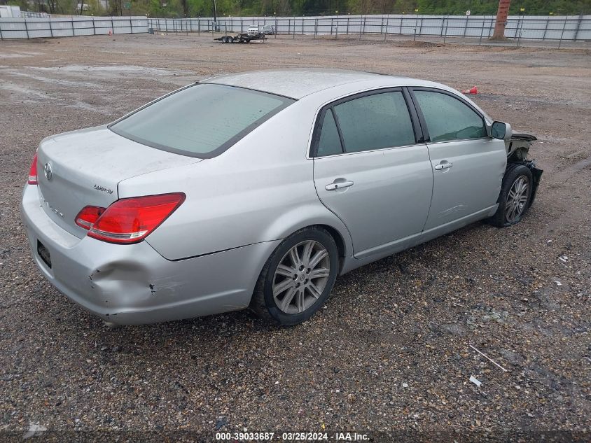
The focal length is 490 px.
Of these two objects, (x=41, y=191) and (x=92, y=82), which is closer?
(x=41, y=191)

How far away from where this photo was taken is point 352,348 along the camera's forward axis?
3.13 meters

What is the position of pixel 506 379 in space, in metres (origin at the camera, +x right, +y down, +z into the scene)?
(1.25, 0.93, 2.89)

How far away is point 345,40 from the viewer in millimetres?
45091

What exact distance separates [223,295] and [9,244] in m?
2.63

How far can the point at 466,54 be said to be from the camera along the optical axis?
31.0 m

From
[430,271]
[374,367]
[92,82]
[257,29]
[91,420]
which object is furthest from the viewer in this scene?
[257,29]

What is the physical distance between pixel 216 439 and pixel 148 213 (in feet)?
3.90

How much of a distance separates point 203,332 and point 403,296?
1544mm

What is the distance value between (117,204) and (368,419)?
1725 millimetres

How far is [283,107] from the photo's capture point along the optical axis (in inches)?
127

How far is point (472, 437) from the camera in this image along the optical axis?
249 cm

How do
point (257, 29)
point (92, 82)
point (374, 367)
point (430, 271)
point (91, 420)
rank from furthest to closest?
point (257, 29) > point (92, 82) > point (430, 271) > point (374, 367) > point (91, 420)

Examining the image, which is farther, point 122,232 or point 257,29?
point 257,29

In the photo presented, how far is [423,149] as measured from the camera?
3853mm

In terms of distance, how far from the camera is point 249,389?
275 centimetres

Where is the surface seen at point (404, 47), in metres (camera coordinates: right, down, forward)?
(8.12, -12.95, 36.53)

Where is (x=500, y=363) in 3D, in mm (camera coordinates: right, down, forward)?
(1267, 880, 3030)

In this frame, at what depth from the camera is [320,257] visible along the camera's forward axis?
331 cm

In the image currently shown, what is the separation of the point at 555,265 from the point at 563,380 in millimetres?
1707

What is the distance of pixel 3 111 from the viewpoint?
1069 centimetres

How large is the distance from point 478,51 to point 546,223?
3125 centimetres

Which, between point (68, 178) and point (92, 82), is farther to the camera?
point (92, 82)
